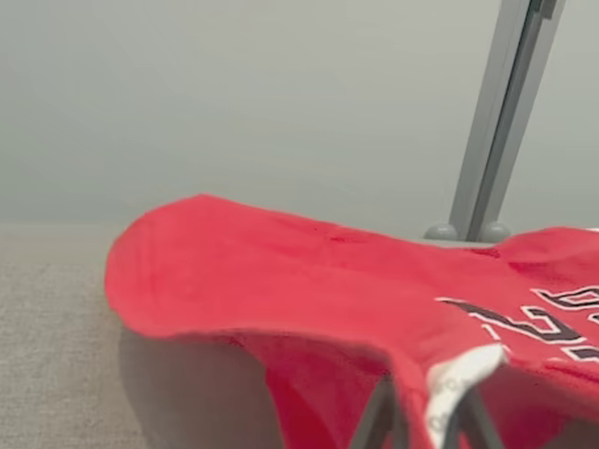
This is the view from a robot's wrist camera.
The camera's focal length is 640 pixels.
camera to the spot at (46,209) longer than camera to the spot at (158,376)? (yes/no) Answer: Yes
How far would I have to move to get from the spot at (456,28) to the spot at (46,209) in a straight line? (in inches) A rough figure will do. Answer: 17
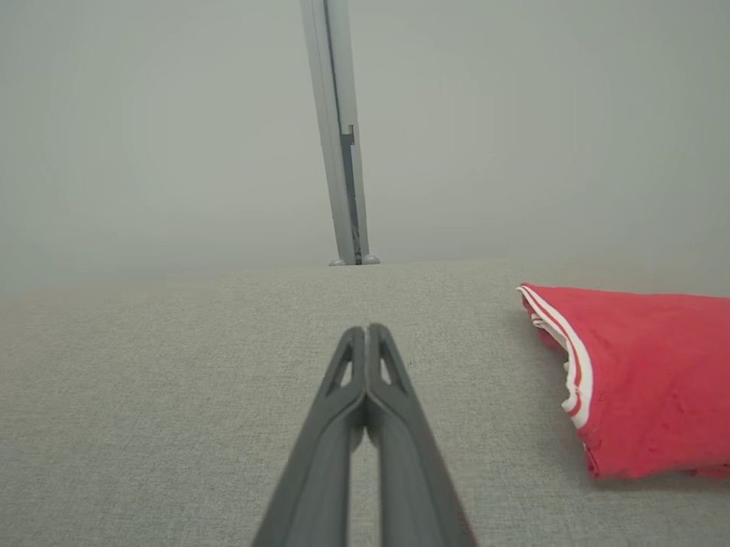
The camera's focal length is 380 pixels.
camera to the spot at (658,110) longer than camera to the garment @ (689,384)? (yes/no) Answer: Yes
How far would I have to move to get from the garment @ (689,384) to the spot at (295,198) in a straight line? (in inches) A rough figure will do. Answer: 27
